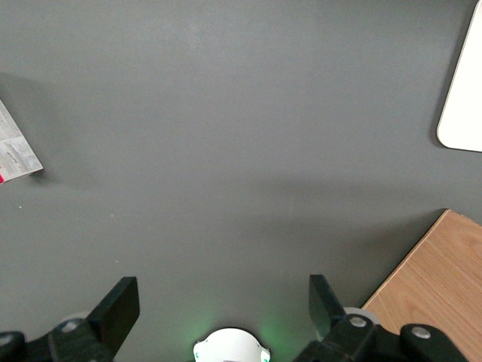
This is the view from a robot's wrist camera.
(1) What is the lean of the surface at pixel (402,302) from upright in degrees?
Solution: 5
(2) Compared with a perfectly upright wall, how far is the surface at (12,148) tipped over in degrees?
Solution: 1
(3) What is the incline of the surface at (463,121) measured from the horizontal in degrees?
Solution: 2
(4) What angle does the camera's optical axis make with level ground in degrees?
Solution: 73
